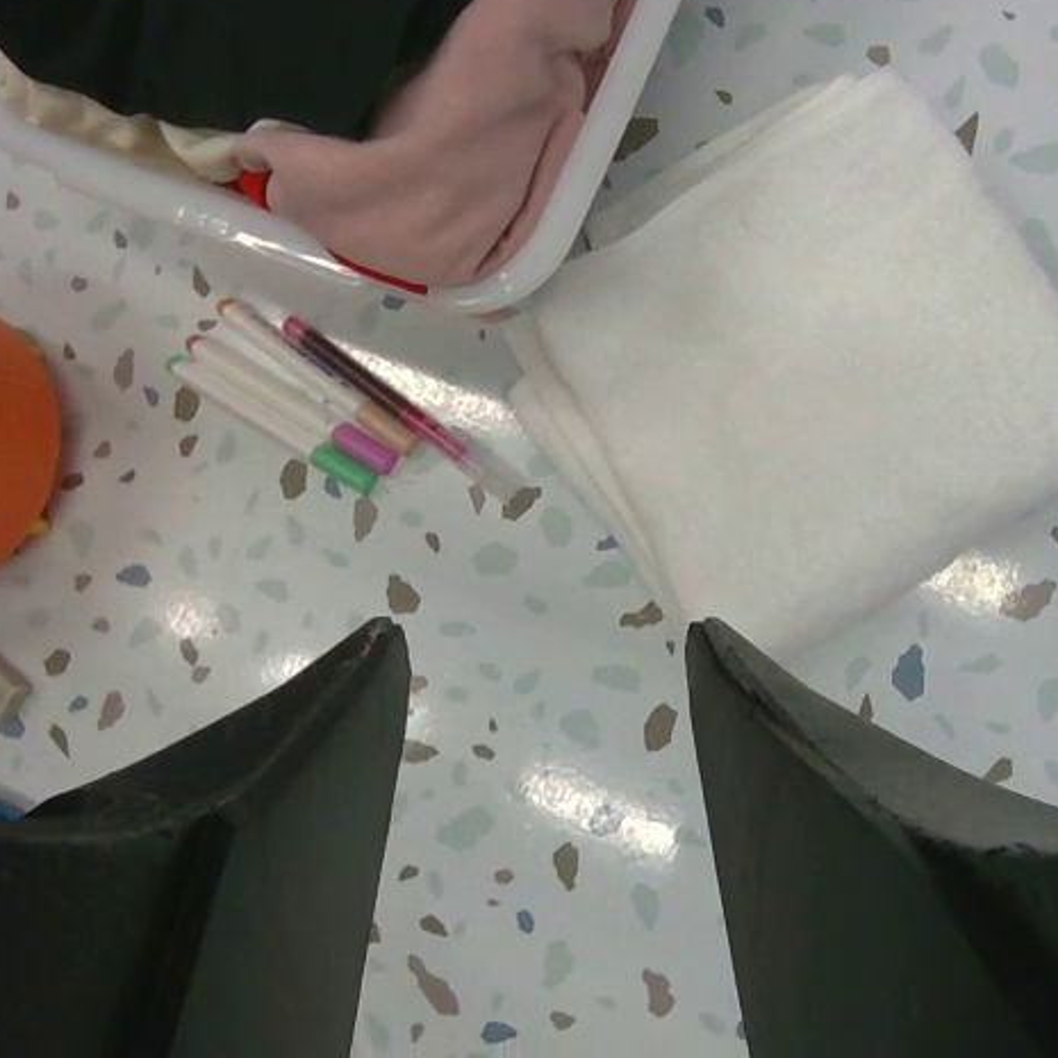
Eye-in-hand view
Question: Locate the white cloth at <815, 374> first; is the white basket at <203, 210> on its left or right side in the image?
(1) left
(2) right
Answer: (1)

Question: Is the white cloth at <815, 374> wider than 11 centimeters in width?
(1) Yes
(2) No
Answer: (1)

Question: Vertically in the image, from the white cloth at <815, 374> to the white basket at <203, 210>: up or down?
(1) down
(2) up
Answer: (2)

